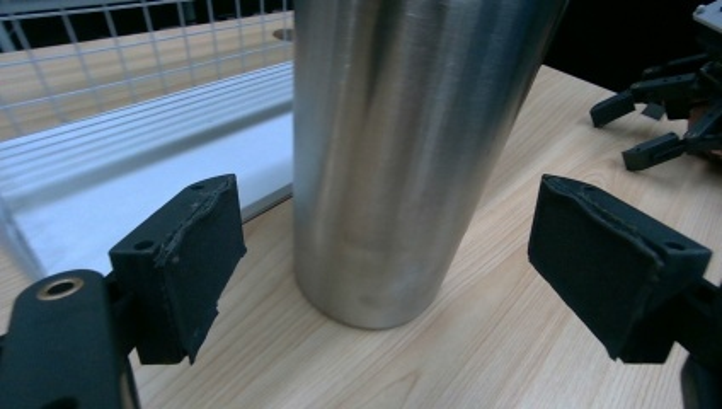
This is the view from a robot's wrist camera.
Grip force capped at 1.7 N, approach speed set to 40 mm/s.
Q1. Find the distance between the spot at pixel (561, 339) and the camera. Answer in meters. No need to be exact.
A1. 0.20 m.

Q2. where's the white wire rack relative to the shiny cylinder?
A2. The wire rack is to the left of and behind the cylinder.

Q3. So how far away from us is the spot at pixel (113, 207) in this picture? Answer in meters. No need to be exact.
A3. 0.21 m.

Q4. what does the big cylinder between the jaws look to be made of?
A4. It looks like brushed metal, probably stainless steel.

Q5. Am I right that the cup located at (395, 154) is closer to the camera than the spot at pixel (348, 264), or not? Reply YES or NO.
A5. YES.

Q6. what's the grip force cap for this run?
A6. 1.7 N

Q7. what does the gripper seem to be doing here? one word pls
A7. Grasping

